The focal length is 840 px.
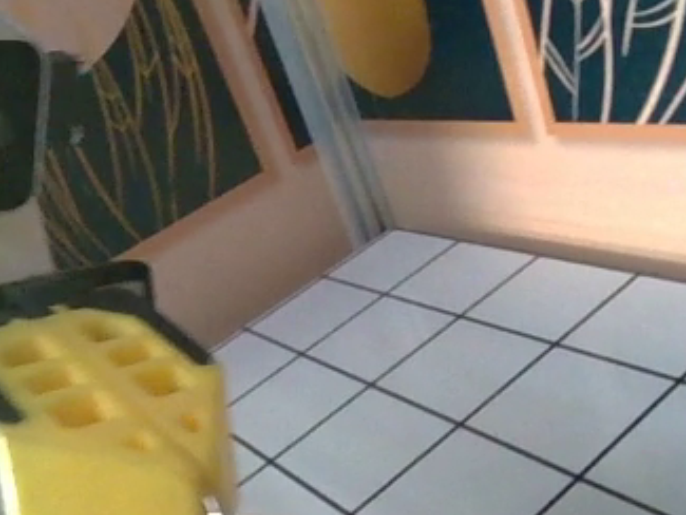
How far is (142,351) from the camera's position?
0.177 meters

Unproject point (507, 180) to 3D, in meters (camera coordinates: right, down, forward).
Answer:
(0.145, -0.068, 0.754)

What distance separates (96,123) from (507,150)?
1.214 feet

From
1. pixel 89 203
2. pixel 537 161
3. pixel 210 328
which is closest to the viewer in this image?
pixel 537 161

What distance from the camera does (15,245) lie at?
20.2 cm

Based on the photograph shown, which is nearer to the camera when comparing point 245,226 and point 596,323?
point 596,323

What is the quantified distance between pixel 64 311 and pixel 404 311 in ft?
1.833

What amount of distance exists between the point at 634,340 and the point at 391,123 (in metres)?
0.362

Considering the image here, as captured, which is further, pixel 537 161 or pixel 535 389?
pixel 537 161

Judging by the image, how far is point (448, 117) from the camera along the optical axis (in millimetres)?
775

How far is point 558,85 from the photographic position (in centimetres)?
66.0

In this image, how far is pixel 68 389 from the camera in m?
0.156

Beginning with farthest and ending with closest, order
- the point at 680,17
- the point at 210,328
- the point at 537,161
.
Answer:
the point at 210,328 > the point at 537,161 > the point at 680,17

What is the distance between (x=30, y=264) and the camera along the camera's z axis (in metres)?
0.209

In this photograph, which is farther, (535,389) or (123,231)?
(123,231)

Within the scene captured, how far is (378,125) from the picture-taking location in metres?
0.865

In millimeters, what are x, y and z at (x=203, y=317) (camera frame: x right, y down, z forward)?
(-142, 61, 840)

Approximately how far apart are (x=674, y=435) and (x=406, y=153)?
43.9 centimetres

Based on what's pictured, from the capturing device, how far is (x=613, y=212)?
678 mm

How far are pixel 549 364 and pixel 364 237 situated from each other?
374 mm

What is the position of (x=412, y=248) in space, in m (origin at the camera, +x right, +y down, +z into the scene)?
(0.068, -0.009, 0.834)

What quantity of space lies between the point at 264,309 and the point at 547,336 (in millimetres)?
347

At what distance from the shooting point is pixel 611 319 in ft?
2.009
